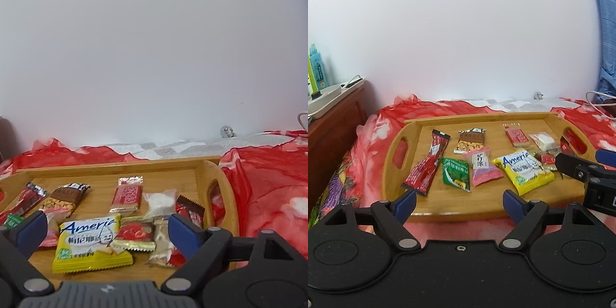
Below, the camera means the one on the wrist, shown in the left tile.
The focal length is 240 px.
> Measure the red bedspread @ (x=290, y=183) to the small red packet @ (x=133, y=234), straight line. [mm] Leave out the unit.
255
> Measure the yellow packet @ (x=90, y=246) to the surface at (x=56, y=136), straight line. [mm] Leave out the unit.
519
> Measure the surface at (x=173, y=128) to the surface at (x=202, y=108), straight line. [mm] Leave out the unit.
93
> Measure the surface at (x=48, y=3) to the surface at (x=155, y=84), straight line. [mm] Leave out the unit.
368
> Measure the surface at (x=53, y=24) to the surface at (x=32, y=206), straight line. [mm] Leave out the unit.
486
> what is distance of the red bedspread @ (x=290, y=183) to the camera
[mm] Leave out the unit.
332
